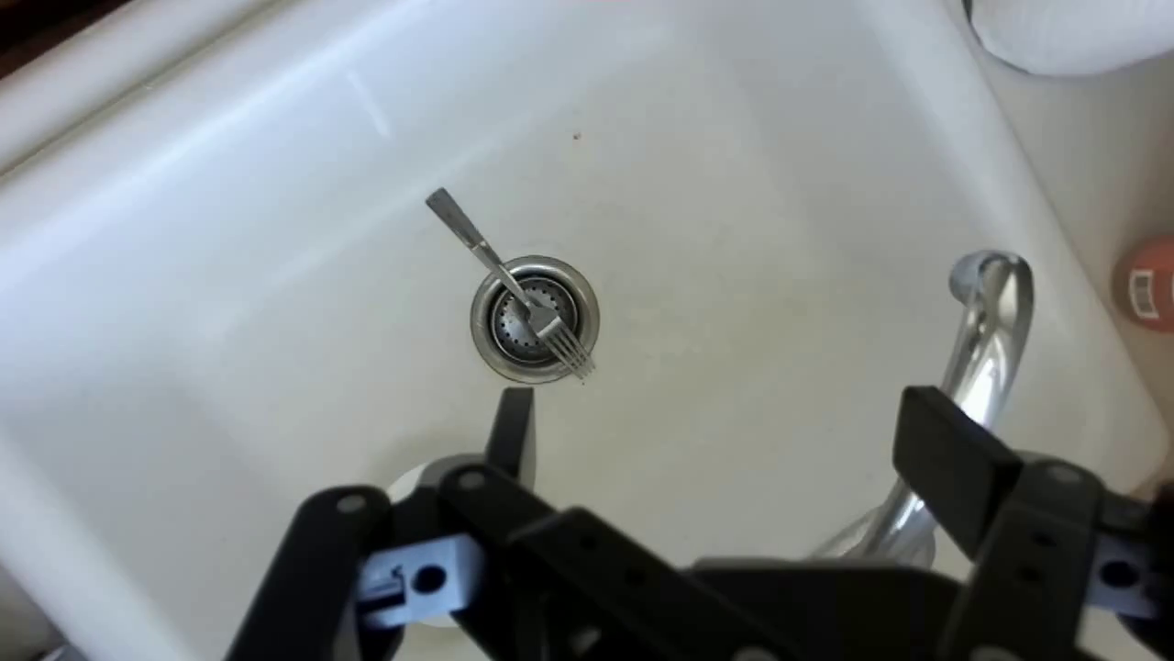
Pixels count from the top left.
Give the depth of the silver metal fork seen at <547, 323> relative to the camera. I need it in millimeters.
598 millimeters
